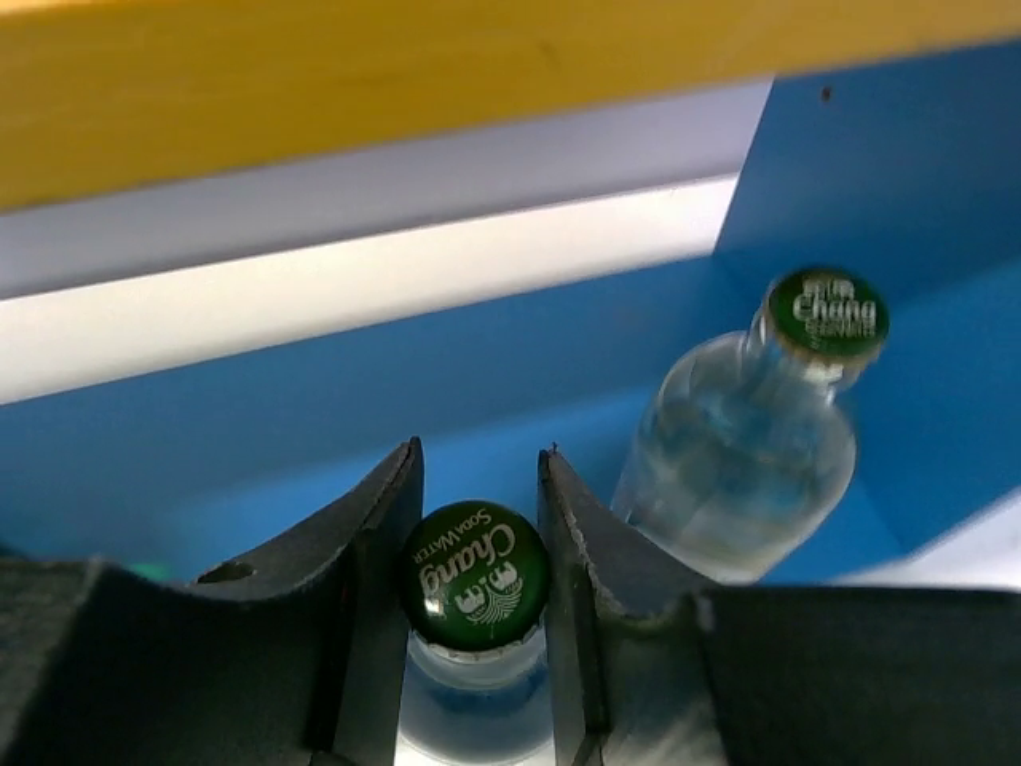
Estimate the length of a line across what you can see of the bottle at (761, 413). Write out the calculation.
Physical size ≈ 5.7 cm
Edge pixels: (680, 359), (851, 473)
Size in the image = √((851 − 680)² + (473 − 359)²) = 206 px
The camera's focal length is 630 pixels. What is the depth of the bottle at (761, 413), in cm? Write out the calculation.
Distance from the camera = focal length × physical size / size in the image = 630 × 5.7 / 206 = 17.4 cm
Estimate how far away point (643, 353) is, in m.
0.342
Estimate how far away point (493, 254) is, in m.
0.392
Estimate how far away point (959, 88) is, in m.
0.202
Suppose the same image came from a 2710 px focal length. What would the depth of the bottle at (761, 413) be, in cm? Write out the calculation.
Distance from the camera = focal length × physical size / size in the image = 2710 × 5.7 / 206 = 75.0 cm
